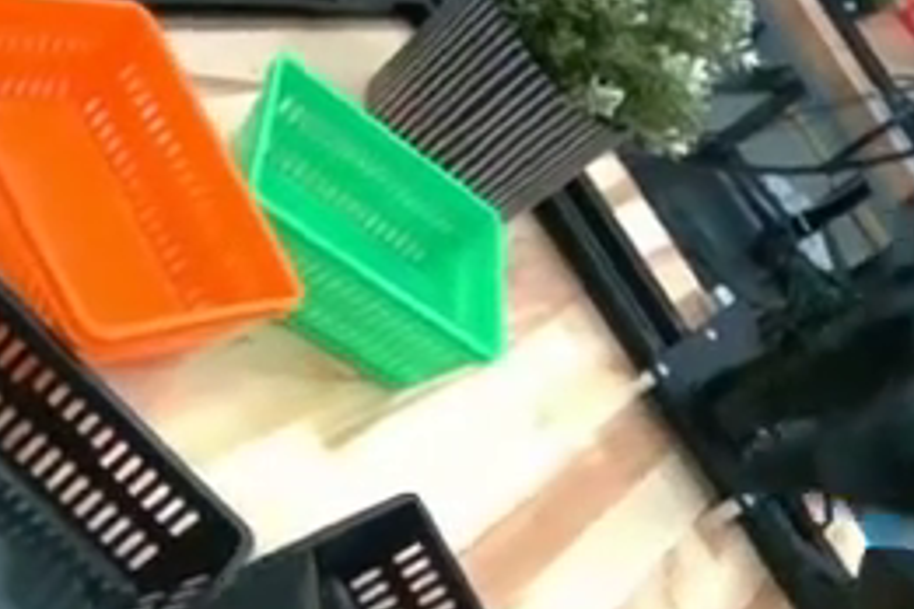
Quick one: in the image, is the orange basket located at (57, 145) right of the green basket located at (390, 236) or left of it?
Left

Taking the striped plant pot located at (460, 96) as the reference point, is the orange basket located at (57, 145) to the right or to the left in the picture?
Left

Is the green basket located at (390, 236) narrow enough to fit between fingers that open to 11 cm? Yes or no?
No

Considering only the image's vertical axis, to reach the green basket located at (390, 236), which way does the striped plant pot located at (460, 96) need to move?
Down

